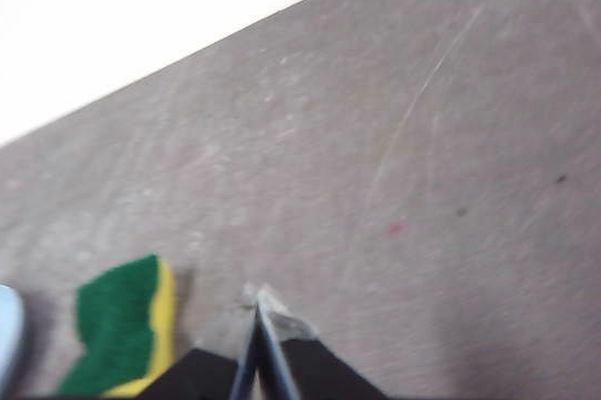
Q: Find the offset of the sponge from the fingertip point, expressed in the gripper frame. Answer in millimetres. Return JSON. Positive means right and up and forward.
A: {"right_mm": -80, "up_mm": -95, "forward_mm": 145}
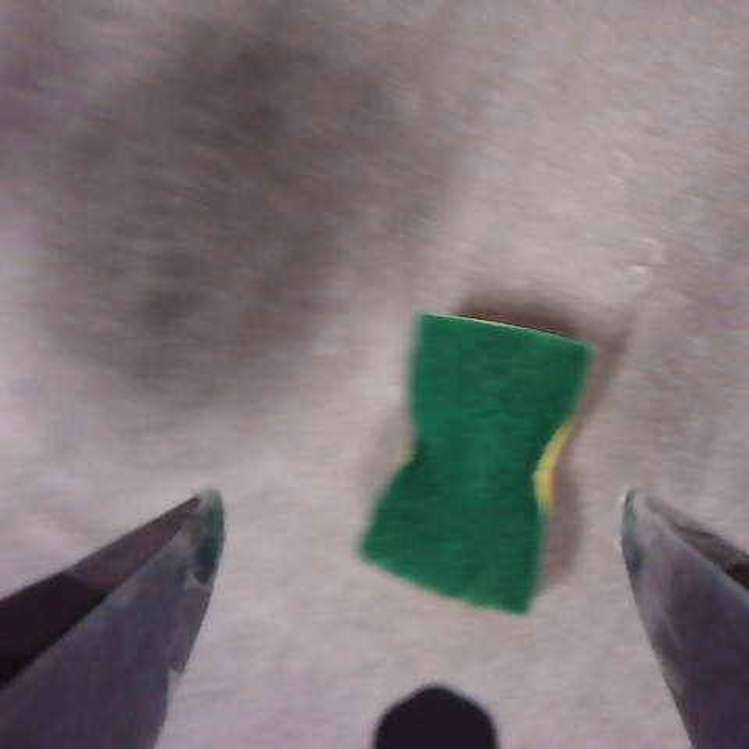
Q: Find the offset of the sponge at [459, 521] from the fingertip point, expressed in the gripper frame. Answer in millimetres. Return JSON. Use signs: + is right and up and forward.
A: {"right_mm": 13, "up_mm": -68, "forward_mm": 99}
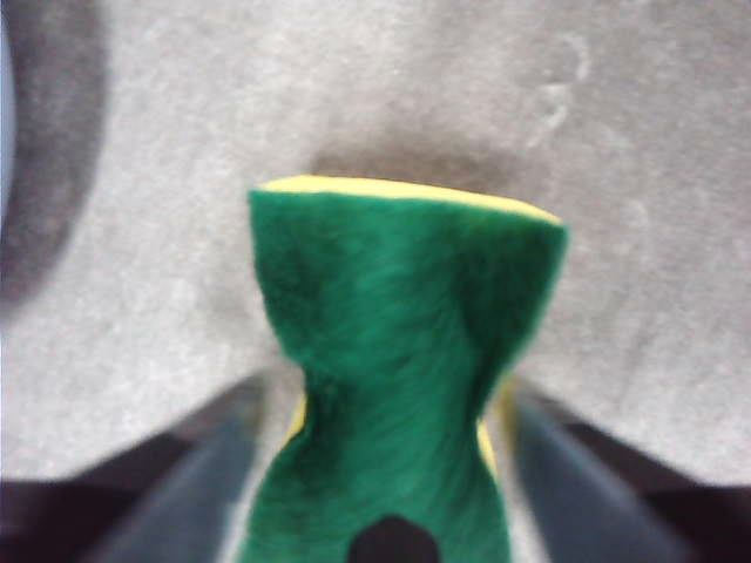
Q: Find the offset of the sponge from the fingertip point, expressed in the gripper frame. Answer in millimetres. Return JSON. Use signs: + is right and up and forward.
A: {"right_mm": 4, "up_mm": 33, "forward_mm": -19}
